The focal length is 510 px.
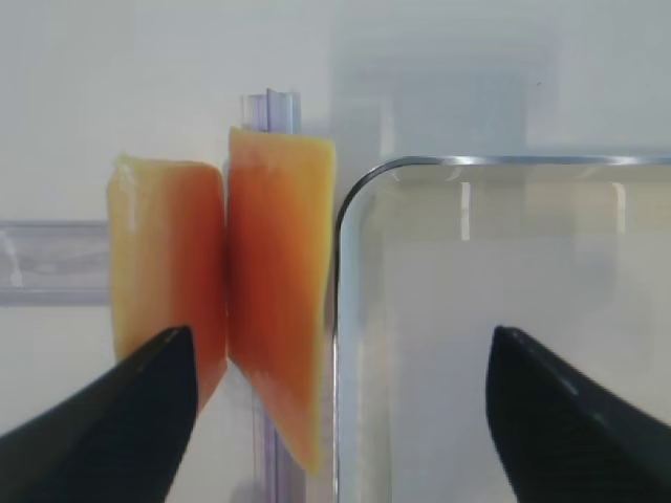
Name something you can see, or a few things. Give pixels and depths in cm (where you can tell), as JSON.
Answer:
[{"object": "tray", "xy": [356, 314], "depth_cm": 21.6}, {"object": "clear rack", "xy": [271, 106]}]

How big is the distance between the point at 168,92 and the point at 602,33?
16.7cm

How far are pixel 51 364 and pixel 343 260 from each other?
0.132 m

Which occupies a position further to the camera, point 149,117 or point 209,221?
point 149,117

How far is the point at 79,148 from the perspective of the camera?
0.204m

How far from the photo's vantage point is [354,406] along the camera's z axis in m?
0.220

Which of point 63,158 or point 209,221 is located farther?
point 63,158

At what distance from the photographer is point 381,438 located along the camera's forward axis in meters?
0.226

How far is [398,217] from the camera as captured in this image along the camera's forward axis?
21.0 centimetres

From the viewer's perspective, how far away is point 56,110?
202 millimetres

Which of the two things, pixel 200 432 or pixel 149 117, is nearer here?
pixel 149 117

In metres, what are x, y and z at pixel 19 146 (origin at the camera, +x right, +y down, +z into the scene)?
(-0.125, -0.033, 0.204)

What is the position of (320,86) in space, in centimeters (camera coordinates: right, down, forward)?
(-0.6, -5.5, 20.0)

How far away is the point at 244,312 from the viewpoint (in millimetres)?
176

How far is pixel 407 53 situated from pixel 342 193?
59mm

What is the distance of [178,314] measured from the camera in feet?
0.457

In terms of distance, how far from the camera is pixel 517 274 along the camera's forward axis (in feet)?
0.701
